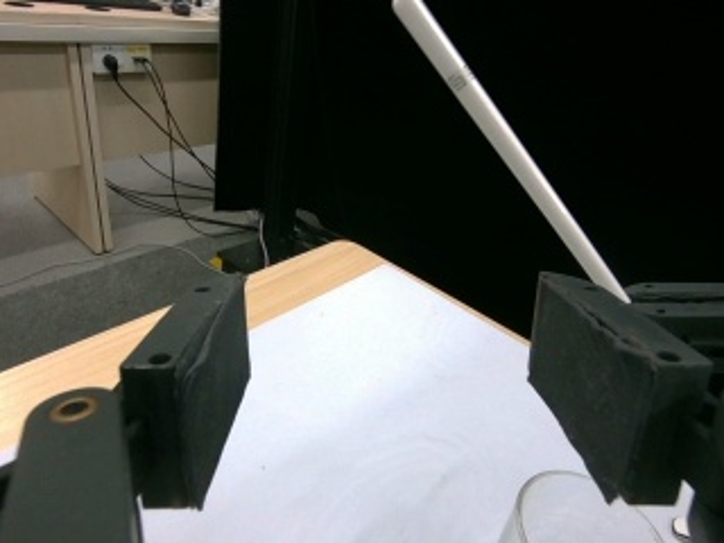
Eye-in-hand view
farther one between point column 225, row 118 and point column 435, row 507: Point column 225, row 118
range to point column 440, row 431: 39 cm
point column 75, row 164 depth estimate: 150 cm
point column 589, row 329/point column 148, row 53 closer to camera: Point column 589, row 329
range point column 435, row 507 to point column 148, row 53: 155 cm
